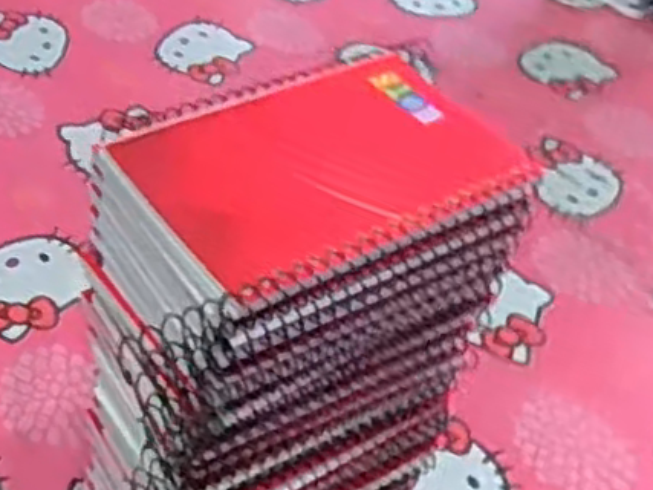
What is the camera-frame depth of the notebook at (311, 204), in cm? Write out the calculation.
Edges: (102, 269), (503, 137)
True span across the line of sight ≈ 14.2 cm
Span in the image = √((503 − 102)² + (269 − 137)²) = 422 px
Focal length ≈ 970 px
Depth = focal length × true span ÷ span in the image = 970 × 14.2 ÷ 422 = 32.6 cm
